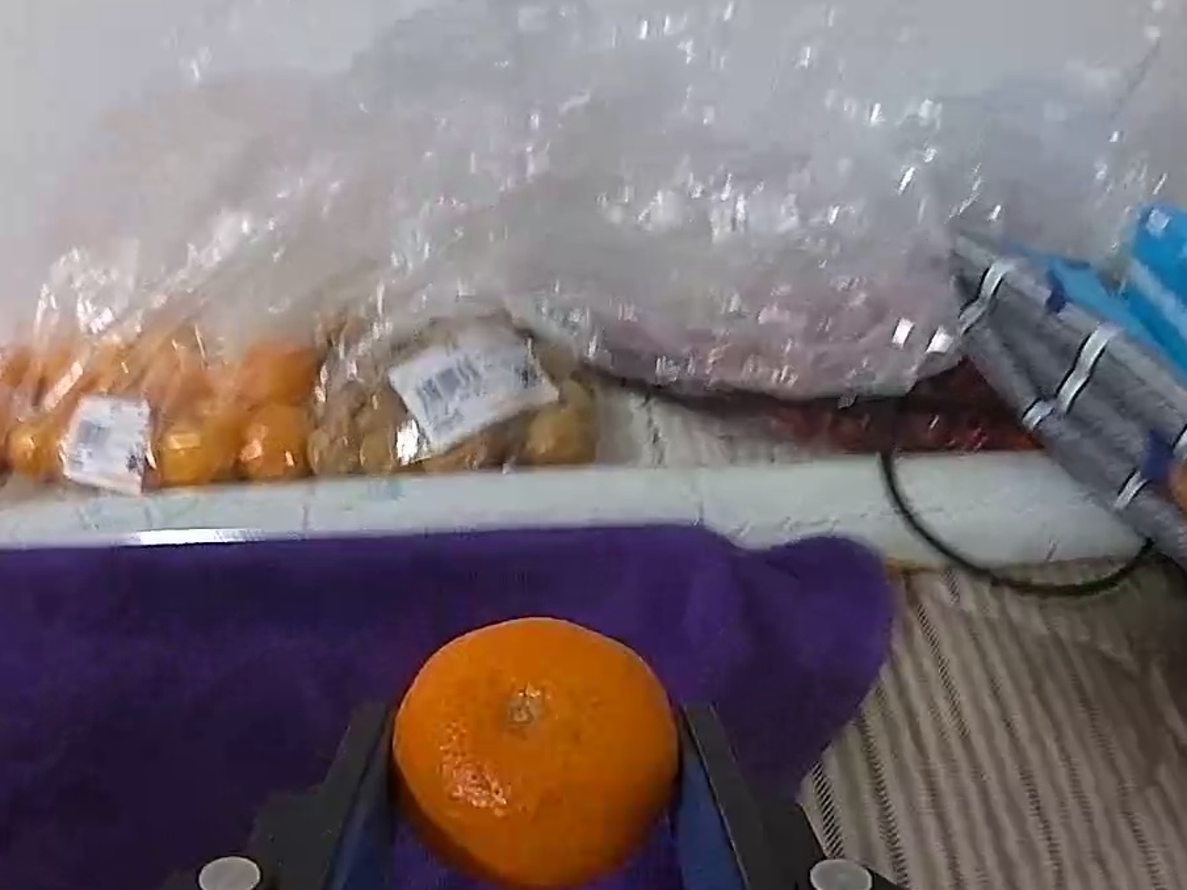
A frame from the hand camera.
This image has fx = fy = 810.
Tell me if the orange at (536, 738) would slide into a 27 mm opening without touching the sides. no
Can you tell how far the orange at (536, 738) is from the camera? Give it in mm. Roughly is fine. Tell me briefly. The z-distance from the camera to the orange at (536, 738) is 102 mm.
